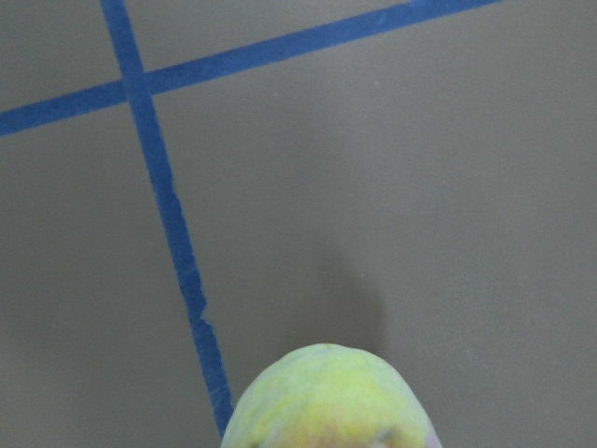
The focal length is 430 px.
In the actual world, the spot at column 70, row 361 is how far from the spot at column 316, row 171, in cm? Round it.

about 14 centimeters

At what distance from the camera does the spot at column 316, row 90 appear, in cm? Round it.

about 19 centimeters

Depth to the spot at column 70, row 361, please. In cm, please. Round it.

about 20 centimeters

